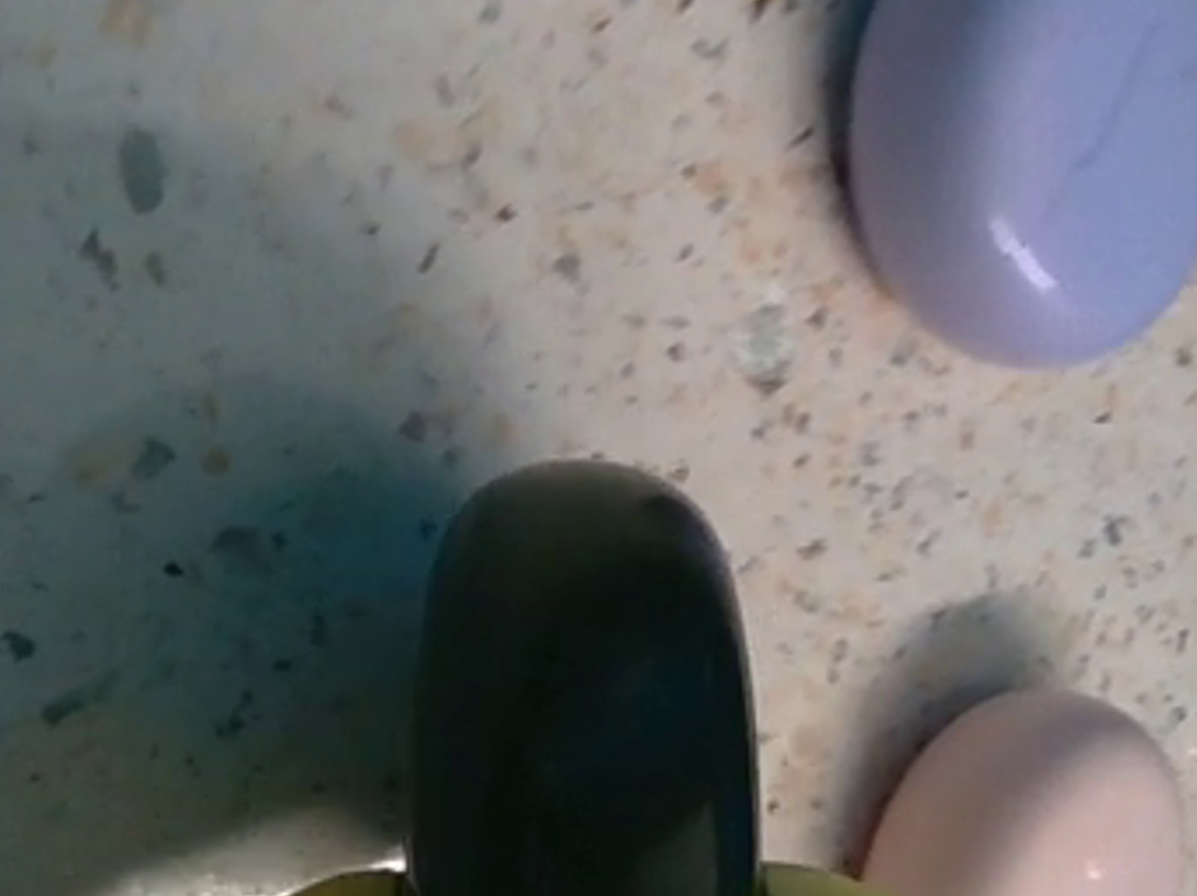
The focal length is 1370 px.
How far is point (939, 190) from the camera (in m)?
0.12
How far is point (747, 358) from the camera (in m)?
0.13
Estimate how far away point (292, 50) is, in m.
0.10
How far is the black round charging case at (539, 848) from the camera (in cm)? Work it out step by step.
Actual size ~ 1.9 cm
Opposite edges: (411, 848), (757, 848)
Apparent size = 757 - 411 = 346 px
Depth = focal length * actual size / apparent size = 1370 * 1.9 / 346 = 7.5 cm
